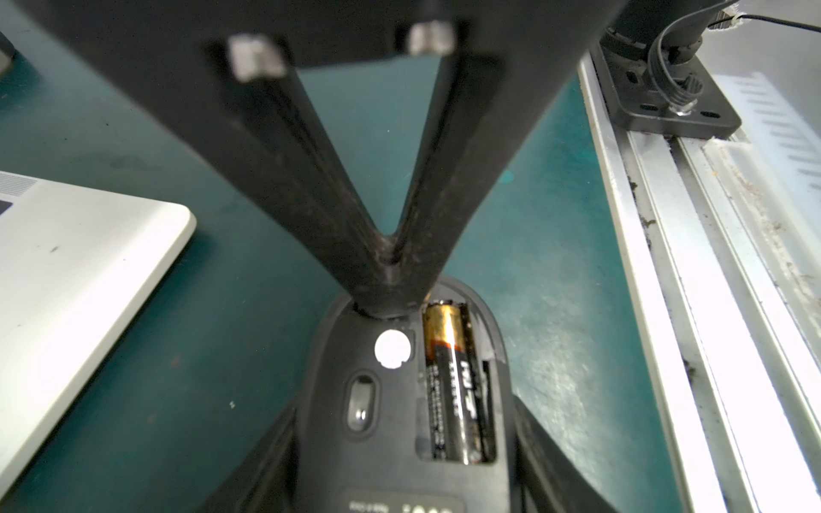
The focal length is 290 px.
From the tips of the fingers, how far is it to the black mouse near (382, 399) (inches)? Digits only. 1.2
